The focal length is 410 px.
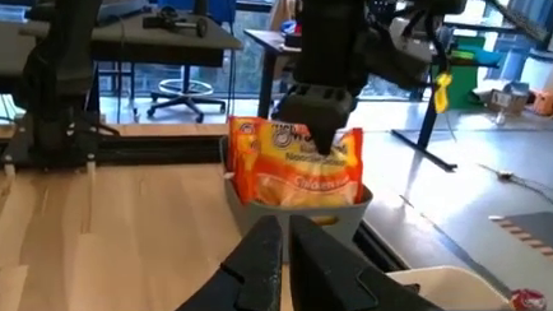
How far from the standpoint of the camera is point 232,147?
1.683ft

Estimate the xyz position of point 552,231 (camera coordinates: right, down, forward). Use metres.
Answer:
(1.534, 0.425, 2.390)

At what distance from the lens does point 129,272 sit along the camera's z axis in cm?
40.7

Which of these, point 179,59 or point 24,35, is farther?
point 24,35

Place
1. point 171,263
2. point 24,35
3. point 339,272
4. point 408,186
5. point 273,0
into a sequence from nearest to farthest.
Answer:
point 339,272
point 171,263
point 24,35
point 408,186
point 273,0

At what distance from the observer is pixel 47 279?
0.379 m

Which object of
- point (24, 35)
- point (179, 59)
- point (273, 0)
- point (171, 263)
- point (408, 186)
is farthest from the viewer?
point (273, 0)

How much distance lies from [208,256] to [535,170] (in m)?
3.456

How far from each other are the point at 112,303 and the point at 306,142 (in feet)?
0.809

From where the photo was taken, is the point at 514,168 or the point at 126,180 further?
the point at 514,168

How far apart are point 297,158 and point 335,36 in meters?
0.138

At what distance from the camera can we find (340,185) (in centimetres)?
43.6

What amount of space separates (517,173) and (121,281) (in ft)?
10.997

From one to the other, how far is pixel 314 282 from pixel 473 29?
5.220 m

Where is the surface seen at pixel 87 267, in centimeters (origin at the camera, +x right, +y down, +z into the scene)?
(-19.2, 11.3, 40.3)

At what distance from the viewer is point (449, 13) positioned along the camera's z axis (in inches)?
12.32

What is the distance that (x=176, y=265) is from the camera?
16.79 inches

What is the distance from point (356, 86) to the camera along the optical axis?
37.8 centimetres

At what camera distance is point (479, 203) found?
8.575ft

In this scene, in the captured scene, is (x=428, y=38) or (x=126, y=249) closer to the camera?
(x=428, y=38)

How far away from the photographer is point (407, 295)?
0.216 ft

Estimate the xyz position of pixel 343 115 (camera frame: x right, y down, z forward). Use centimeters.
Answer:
(5.2, -3.1, 32.7)

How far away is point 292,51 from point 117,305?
2116 mm
